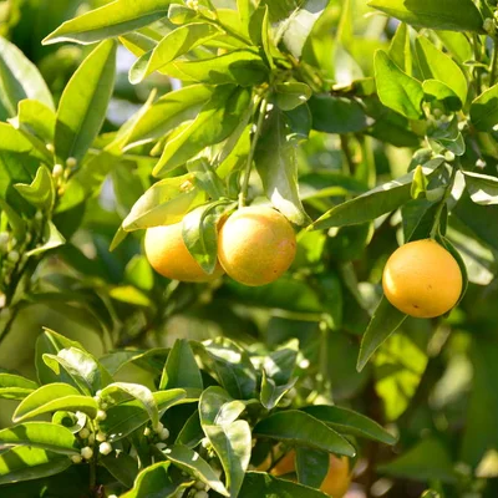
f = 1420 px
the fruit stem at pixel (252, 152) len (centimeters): 6.3
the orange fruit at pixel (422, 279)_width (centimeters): 4.2
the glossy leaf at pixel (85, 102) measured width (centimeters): 2.9
